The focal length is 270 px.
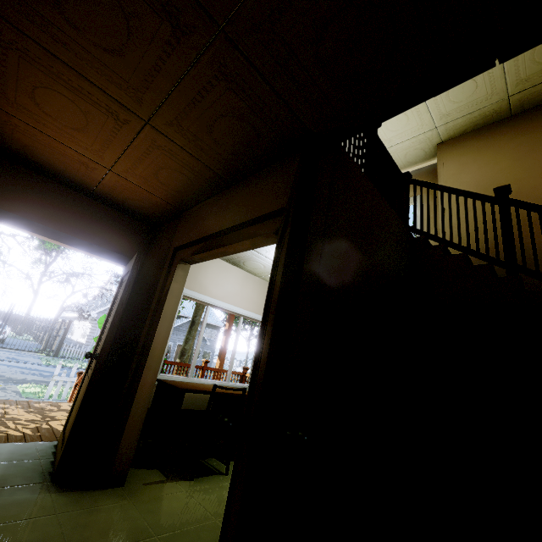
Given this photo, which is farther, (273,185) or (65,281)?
(65,281)

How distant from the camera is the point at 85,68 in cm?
178

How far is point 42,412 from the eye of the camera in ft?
13.0

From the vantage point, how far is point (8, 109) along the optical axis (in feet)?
7.41

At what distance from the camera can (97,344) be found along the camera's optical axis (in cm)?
322

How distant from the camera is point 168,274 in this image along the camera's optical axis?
305 centimetres

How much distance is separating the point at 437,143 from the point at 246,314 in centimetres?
495

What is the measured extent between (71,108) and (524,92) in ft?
19.7

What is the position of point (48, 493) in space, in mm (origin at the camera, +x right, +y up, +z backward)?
(-1708, -1708, -2082)

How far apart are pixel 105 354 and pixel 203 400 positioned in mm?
2130

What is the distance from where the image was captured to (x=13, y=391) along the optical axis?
8.34m

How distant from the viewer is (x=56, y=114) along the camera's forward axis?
2215mm

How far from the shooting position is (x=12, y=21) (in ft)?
5.19

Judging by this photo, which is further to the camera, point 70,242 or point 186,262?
point 70,242

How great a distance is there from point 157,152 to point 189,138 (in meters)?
0.42

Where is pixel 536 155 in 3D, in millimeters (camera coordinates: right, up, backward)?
(3972, 1730, -4055)

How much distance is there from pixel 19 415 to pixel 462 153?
800 cm

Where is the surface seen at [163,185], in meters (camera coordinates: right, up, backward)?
(-1.14, 0.92, -2.89)

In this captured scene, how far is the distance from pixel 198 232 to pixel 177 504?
2.41 meters

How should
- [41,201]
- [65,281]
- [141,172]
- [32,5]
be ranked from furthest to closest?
[65,281] > [41,201] > [141,172] > [32,5]

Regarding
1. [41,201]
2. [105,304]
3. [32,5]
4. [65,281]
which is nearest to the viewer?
[32,5]

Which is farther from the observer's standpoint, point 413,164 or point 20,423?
point 413,164

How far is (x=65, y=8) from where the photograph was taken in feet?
4.81
